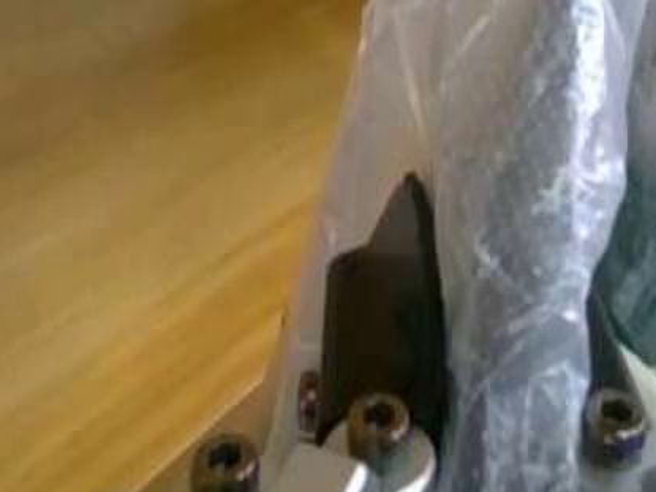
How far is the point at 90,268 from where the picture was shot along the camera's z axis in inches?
16.78

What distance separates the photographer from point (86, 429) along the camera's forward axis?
37.3cm

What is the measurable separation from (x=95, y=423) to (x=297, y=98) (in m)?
0.247

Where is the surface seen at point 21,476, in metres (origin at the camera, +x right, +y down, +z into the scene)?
(-0.137, 0.078, 0.353)

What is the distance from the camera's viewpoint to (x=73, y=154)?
469mm

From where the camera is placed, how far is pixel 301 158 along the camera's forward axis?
1.705ft

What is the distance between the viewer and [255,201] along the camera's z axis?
487 millimetres

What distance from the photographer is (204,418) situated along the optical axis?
1.293 feet

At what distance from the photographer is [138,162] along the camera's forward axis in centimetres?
48.0

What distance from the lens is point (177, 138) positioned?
50.0 centimetres

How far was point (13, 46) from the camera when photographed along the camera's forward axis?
505 millimetres

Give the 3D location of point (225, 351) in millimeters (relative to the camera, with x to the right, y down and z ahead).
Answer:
(-54, 43, 419)

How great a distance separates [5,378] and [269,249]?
0.517 feet

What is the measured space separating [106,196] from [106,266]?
4.1 cm

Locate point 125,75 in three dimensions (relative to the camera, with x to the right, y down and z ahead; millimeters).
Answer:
(-133, -85, 519)
